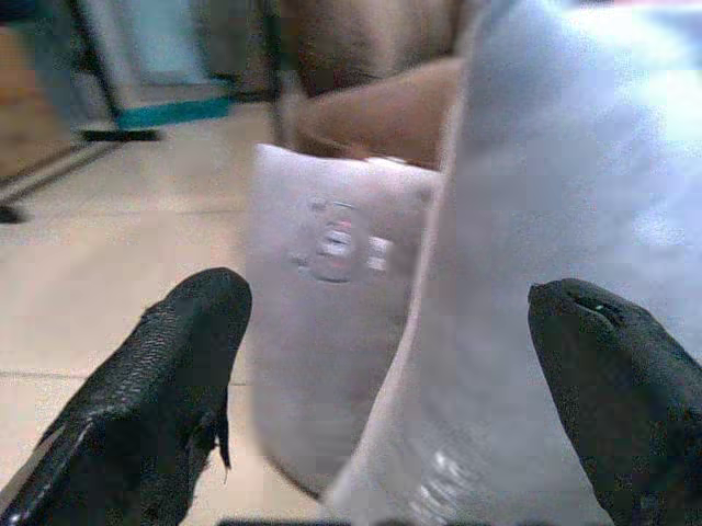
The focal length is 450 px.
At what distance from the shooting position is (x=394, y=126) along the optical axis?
0.471 meters

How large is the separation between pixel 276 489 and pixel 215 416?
0.526 meters

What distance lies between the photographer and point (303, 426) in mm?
462

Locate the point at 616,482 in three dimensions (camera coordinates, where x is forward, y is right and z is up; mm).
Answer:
(72, 42, -36)

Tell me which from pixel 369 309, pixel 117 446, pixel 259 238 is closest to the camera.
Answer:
pixel 117 446

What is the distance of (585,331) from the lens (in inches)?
3.16

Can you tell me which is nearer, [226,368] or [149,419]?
[149,419]

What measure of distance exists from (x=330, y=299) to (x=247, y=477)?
29.7 cm

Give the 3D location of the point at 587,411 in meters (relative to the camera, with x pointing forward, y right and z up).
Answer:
(0.080, 0.041, -0.026)

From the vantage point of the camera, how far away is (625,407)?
6.9 cm

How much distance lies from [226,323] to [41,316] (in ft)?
3.145

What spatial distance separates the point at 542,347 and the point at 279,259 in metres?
0.356

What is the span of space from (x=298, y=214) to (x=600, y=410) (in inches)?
14.68

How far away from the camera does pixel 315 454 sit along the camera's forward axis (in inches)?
18.46

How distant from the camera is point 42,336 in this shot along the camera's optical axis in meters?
0.804

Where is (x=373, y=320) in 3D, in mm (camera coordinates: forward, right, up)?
(398, 16, -50)

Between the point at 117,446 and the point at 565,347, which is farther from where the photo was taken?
the point at 565,347

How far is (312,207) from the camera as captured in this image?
0.422 m

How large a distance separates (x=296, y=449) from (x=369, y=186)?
29.3cm

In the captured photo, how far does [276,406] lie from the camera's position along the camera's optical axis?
1.567 feet

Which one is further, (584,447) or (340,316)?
(340,316)

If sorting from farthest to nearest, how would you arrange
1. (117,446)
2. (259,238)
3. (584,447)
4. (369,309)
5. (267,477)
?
(267,477), (259,238), (369,309), (584,447), (117,446)

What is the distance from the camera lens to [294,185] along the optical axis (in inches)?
17.51
